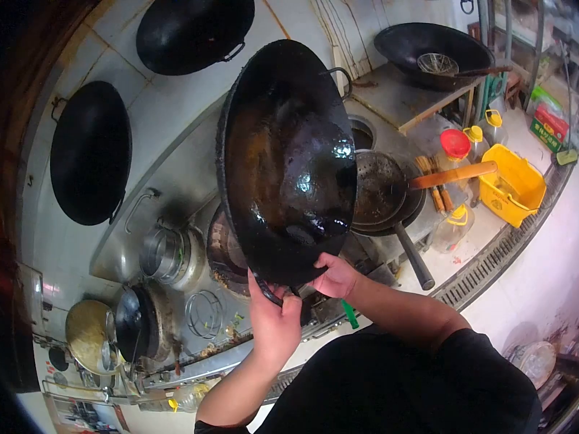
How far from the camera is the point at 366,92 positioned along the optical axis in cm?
99.3

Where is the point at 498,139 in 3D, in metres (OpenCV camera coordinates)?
(1.367, -0.520, 0.908)

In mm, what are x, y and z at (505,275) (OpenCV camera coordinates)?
(1315, 371, 834)

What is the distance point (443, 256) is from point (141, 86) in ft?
6.264

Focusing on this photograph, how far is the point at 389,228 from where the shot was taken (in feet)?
1.843

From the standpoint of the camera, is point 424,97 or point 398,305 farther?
point 424,97

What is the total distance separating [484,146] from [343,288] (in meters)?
1.365

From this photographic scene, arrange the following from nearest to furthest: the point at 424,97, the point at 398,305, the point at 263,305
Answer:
the point at 263,305 < the point at 398,305 < the point at 424,97

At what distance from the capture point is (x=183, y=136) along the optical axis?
36.81 inches

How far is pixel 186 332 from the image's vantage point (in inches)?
37.58

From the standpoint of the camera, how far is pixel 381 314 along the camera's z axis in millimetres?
379

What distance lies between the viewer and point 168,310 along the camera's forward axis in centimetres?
107.4

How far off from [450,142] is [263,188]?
111.3 centimetres

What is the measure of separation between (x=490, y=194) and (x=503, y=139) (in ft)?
1.537

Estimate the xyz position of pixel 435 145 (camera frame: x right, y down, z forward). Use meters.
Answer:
(1.003, -0.502, 1.240)

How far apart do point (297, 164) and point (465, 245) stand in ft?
4.336

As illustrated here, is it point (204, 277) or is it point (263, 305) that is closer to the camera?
point (263, 305)

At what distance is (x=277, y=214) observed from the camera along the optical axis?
412mm

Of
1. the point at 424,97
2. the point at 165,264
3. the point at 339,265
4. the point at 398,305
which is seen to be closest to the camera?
the point at 398,305

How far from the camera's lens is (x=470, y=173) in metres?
0.433

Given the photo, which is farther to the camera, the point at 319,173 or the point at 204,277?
the point at 204,277

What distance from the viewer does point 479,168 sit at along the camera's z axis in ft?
1.363

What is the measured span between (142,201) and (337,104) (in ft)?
3.466
